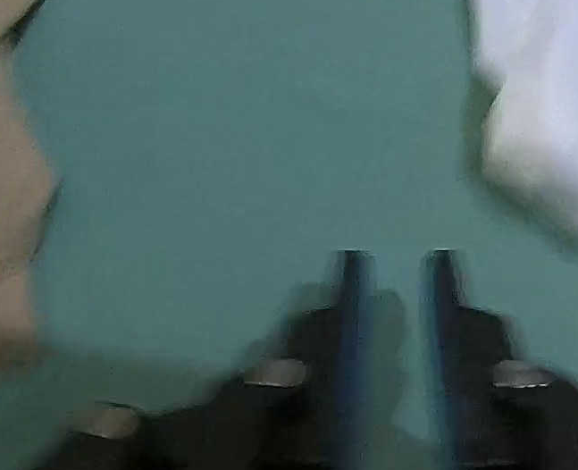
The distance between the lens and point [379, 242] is 15.3 centimeters.
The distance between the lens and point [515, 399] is 7.4 centimeters.
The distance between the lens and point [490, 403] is 7.8 centimeters.
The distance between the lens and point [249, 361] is 13.9 centimeters.
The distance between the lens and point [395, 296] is 14.9 centimeters.
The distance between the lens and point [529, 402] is 7.3 centimeters.
